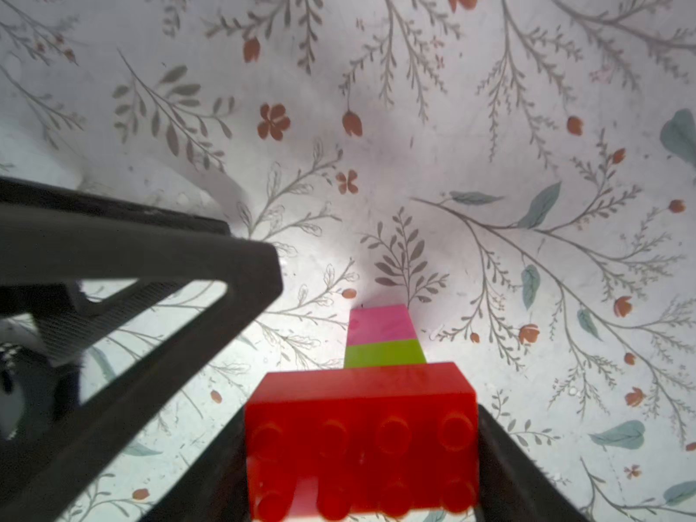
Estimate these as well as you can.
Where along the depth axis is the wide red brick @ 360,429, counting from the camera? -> I'd say 0.073 m.
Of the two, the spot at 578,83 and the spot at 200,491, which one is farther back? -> I'd go with the spot at 578,83.
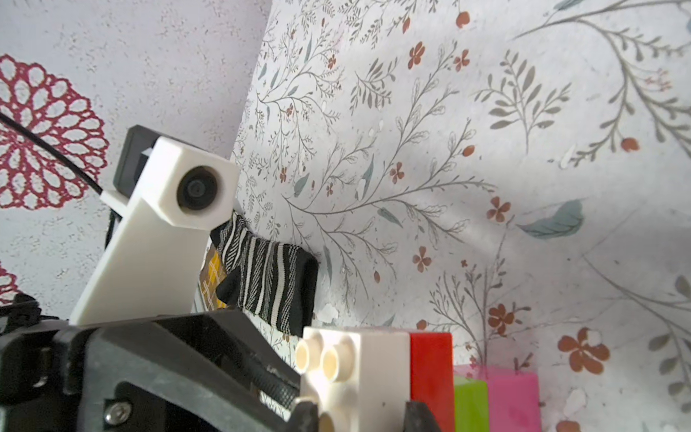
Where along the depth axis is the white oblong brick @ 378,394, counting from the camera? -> I'd say 0.088 m.
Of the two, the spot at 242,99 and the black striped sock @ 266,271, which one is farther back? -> I'd go with the spot at 242,99.
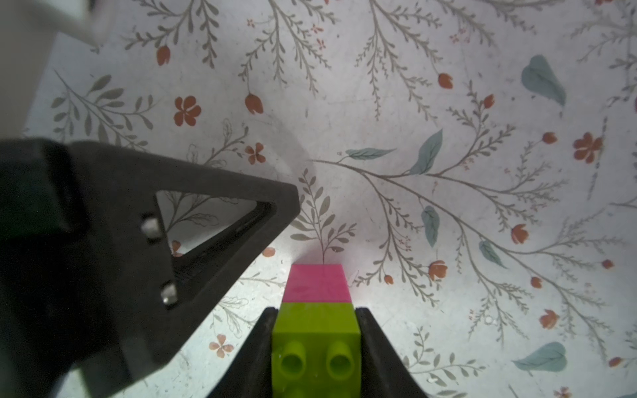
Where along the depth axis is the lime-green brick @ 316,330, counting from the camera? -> I'd say 0.078 m.
